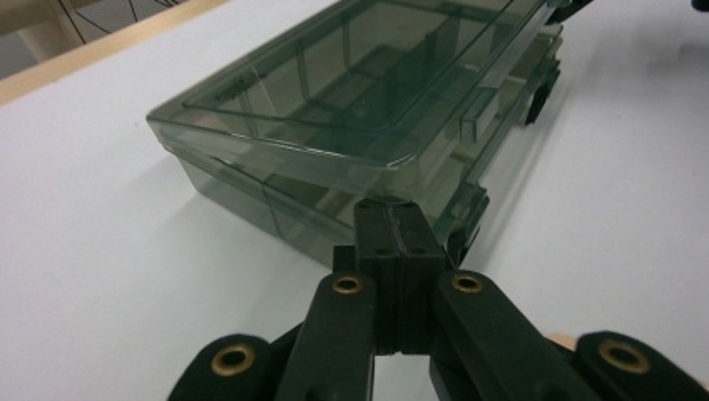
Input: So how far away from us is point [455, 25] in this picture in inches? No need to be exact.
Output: Point [455, 25] has a depth from the camera of 10 inches.
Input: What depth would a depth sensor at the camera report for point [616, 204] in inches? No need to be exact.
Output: Seen from the camera, point [616, 204] lies at a depth of 7 inches.
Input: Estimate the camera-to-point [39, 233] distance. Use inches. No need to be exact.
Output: Point [39, 233] has a depth from the camera of 7 inches.
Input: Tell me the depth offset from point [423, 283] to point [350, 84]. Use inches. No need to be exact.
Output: The range offset of point [350, 84] beyond point [423, 283] is 7 inches.
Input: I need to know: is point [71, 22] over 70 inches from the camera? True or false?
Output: False
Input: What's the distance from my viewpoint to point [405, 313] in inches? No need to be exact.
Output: The depth of point [405, 313] is 3 inches.
